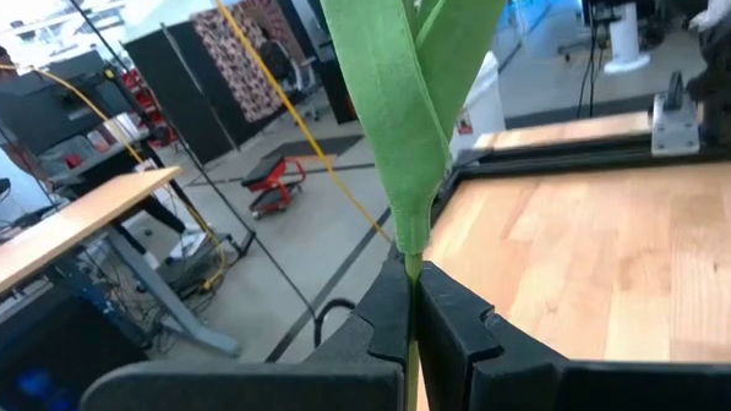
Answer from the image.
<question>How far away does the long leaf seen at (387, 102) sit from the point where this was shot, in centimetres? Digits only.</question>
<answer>8.7</answer>
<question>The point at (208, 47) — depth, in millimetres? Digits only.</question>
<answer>5068</answer>
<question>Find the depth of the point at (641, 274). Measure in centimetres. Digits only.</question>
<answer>39.0</answer>
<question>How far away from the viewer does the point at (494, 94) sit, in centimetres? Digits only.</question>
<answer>231.9</answer>
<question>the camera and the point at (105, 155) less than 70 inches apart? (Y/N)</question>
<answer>N</answer>
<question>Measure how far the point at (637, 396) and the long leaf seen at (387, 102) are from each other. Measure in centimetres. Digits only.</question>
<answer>6.9</answer>
